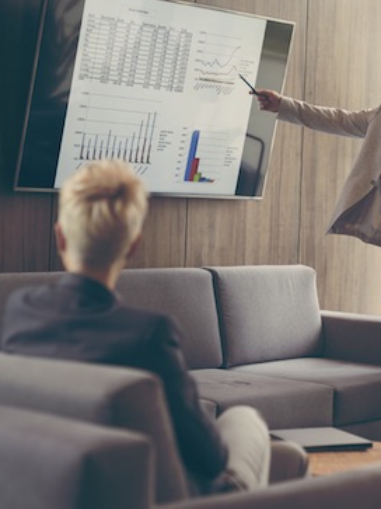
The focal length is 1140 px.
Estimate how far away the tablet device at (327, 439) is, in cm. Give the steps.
Endpoints: (273, 439), (364, 437)
Real span: about 26.0 cm
Apparent span = sqrt((364 - 273)^2 + (439 - 437)^2) = 91 px
Depth = focal length * real span / apparent span = 1140 * 26.0 / 91 = 325.7 cm
